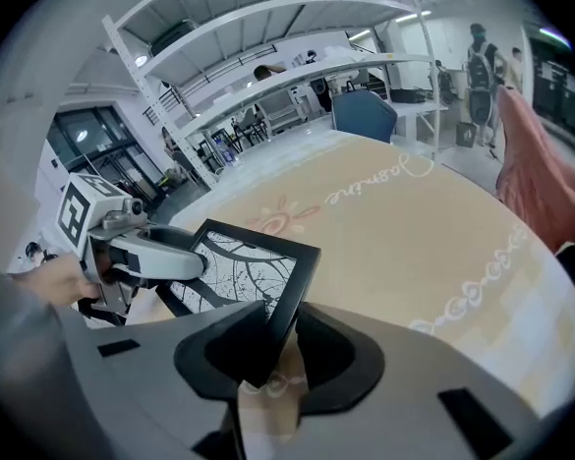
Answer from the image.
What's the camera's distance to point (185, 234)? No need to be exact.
Estimated at 0.18 m.

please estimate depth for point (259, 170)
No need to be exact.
Point (259, 170) sits about 0.37 m away.

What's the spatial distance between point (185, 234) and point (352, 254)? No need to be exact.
The distance is about 0.21 m.

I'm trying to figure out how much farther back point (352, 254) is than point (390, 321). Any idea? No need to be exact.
About 0.05 m further away.

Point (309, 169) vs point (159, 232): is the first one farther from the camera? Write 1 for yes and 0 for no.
1

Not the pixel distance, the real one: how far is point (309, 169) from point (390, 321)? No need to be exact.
About 0.25 m.

